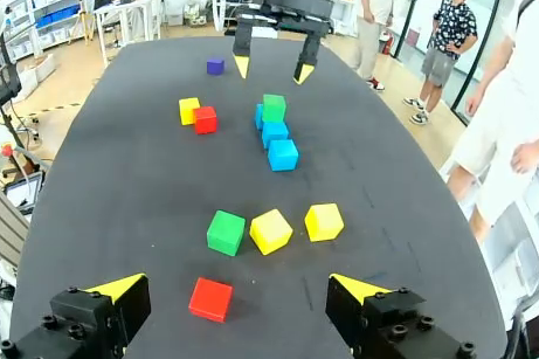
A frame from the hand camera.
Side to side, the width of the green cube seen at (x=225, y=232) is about 3 cm.
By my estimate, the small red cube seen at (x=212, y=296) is 19 cm from the camera.
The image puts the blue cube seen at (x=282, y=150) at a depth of 31 cm.
